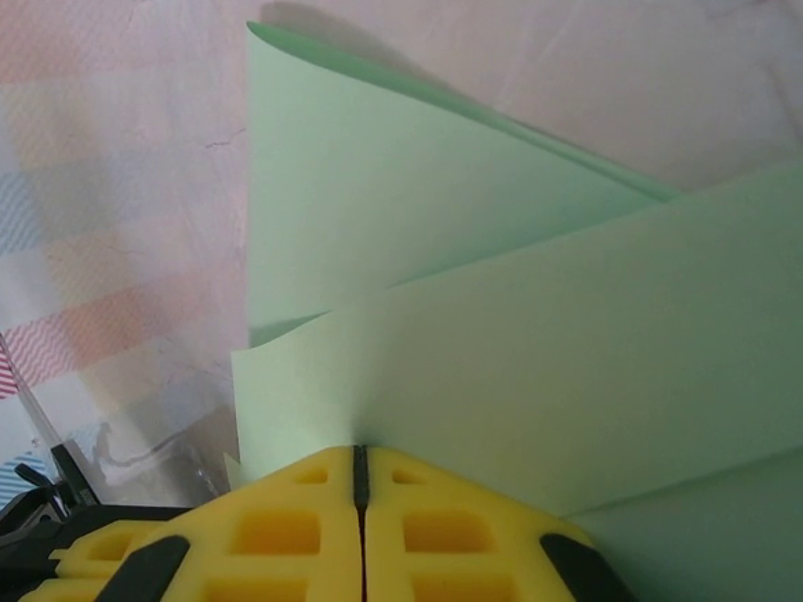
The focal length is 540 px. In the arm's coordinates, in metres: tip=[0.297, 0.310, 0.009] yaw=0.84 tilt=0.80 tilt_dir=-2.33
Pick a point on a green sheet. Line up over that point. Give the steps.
Green sheet: pixel (584, 370)
Where the gripper would land: (373, 469)
Offset right in the picture ≈ 0.032 m
Offset up in the picture ≈ 0.038 m
Picture right, in the arm's axes = (cos(yaw), sin(yaw)) = (cos(0.84), sin(0.84)) = (0.667, 0.745)
Picture up, in the arm's axes = (-sin(yaw), cos(yaw)) = (-0.745, 0.667)
Move = offset right × picture right + offset up × picture up = 0.032 × (0.667, 0.745) + 0.038 × (-0.745, 0.667) = (-0.007, 0.049) m
Target = tip + move = (0.297, 0.310) + (-0.007, 0.049) = (0.290, 0.359) m
Distance to move = √((-0.007)² + 0.049²) = 0.049 m
Lined up before the move (within 0.02 m)? 0.049 ≥ 0.02, so no
